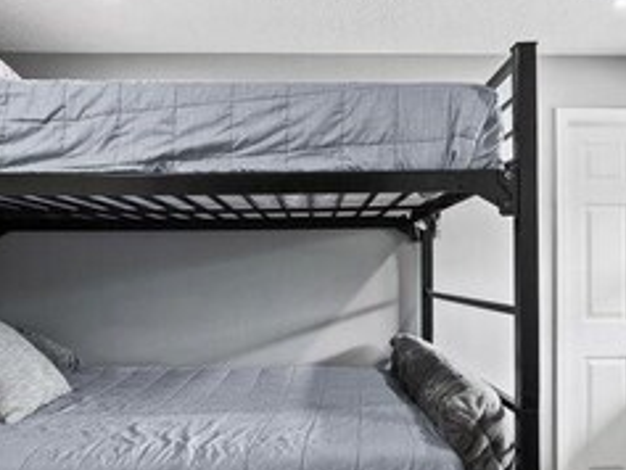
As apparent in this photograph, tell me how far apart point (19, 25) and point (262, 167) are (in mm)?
1735

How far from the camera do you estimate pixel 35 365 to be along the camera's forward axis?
215cm

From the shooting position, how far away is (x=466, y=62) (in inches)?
123

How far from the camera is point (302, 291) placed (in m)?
3.03

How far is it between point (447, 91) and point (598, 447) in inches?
87.7

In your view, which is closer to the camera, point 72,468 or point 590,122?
point 72,468

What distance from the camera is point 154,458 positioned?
59.8 inches

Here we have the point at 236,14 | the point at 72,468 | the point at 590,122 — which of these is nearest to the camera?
the point at 72,468

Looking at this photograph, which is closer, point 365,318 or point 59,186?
point 59,186

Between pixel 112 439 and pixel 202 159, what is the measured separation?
75 cm

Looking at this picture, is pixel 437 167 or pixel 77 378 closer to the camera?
pixel 437 167

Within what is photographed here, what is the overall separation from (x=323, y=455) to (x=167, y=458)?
14.8 inches

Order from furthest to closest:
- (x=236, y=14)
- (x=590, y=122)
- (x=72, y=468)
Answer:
(x=590, y=122), (x=236, y=14), (x=72, y=468)

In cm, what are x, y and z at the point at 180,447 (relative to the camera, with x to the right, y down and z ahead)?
(-32, 54, 156)

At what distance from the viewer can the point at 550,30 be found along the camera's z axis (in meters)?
2.76

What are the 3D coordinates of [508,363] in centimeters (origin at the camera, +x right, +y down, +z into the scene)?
(96, 64, 303)

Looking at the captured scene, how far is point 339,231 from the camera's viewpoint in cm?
306

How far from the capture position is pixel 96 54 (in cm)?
309

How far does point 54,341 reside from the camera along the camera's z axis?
9.73 feet

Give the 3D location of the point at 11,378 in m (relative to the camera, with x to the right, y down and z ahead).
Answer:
(-0.93, 0.45, 1.98)

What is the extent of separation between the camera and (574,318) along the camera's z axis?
3.01m

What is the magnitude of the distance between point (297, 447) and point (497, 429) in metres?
0.52

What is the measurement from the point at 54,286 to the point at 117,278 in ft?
0.98
